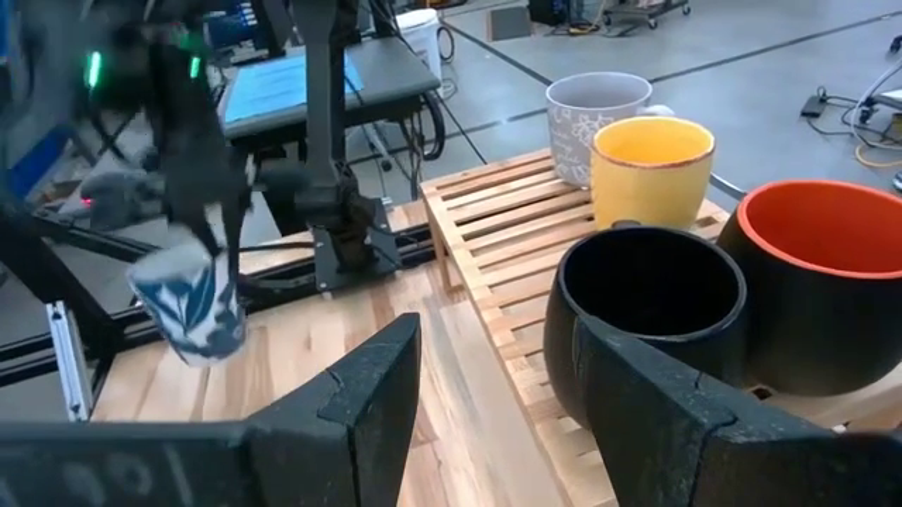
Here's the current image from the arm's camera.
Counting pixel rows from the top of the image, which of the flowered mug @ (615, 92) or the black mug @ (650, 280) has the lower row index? the flowered mug
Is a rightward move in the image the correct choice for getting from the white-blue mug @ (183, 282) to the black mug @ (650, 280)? yes
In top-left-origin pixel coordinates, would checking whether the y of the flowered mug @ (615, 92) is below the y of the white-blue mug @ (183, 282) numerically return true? yes
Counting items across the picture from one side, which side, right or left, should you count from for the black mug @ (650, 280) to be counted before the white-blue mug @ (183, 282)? right
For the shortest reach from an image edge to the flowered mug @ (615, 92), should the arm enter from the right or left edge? right
